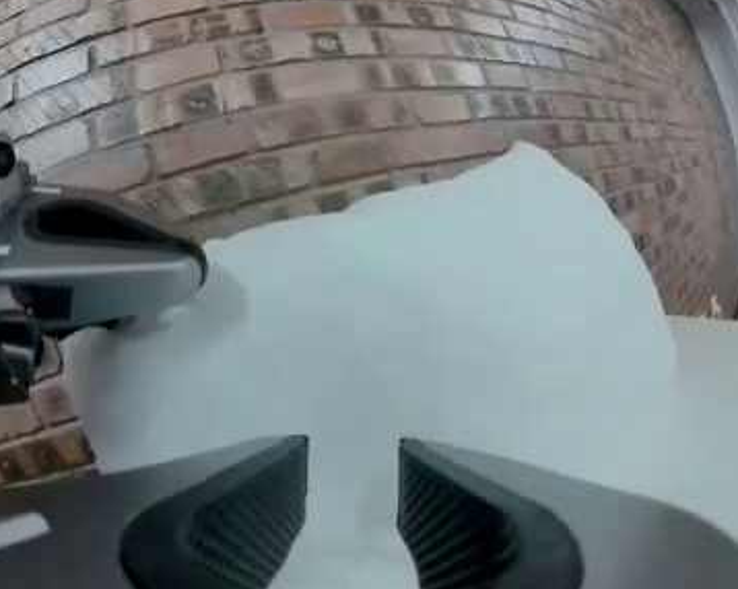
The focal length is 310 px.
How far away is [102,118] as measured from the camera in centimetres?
27.4

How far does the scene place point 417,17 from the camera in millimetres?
423

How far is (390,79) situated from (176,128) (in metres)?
0.308

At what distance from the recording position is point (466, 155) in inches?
18.16

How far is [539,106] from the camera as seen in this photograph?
1.730ft

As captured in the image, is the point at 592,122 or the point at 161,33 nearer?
the point at 161,33

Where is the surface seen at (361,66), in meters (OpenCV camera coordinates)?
(-0.008, -0.331, 0.392)

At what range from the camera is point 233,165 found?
33.9cm

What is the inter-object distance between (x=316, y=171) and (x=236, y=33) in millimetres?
231

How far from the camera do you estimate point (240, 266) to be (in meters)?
0.222

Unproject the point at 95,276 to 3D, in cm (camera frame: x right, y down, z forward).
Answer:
(-10.4, -0.7, 9.5)

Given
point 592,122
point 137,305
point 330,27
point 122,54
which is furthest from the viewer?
point 592,122

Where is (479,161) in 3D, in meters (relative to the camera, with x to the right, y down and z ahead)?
(0.180, -0.215, 0.470)

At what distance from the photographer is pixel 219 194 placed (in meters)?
0.335

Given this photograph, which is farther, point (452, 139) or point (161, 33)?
point (452, 139)

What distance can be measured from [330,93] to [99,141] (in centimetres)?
30.3

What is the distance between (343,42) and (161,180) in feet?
1.054

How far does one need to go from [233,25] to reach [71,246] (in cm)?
42.3

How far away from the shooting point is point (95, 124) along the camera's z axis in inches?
10.69

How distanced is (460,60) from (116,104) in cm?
53.1

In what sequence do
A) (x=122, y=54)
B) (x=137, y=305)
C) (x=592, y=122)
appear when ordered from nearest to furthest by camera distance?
(x=137, y=305) → (x=122, y=54) → (x=592, y=122)

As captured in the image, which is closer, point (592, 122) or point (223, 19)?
point (223, 19)

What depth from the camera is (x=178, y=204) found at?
0.319 meters
